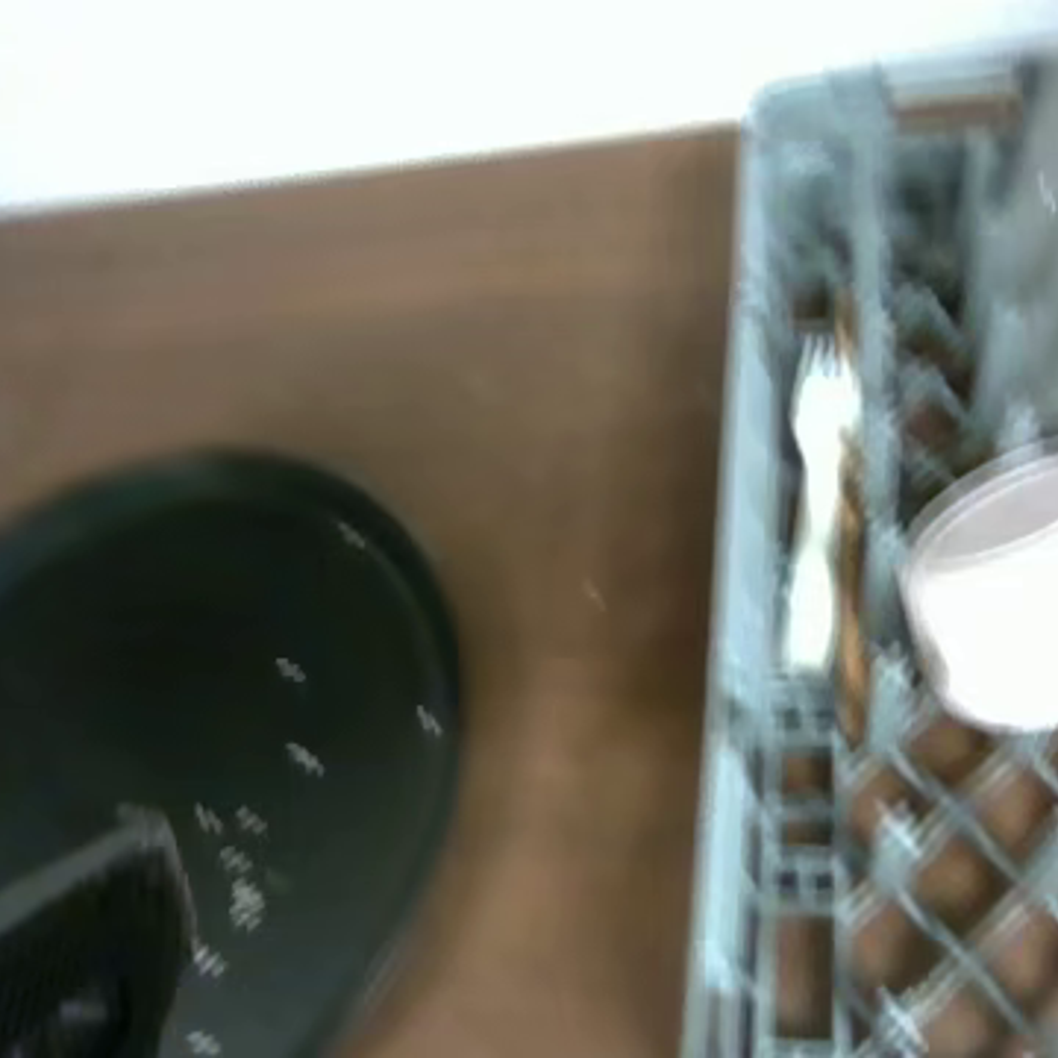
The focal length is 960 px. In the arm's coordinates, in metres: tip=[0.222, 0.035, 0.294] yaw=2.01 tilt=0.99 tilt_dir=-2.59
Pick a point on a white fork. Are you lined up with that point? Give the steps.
White fork: at (827, 398)
Where the gripper would land if lowered vertically: (783, 1046)
Error right in the image ≈ 0.041 m
Error up in the image ≈ 0.254 m
Image right, in the arm's axes = (cos(yaw), sin(yaw)) = (cos(2.01), sin(2.01)) = (-0.425, 0.905)
Image up, in the arm's axes = (-sin(yaw), cos(yaw)) = (-0.905, -0.425)
Move = error right × image right + error up × image up = 0.041 × (-0.425, 0.905) + 0.254 × (-0.905, -0.425) = (-0.247, -0.071) m
New position = tip + move = (0.222, 0.035) + (-0.247, -0.071) = (-0.025, -0.036) m
Length of the move = √((-0.247)² + (-0.071)²) = 0.257 m
Lined up (within 0.02 m)? 0.257 ≥ 0.02, so no
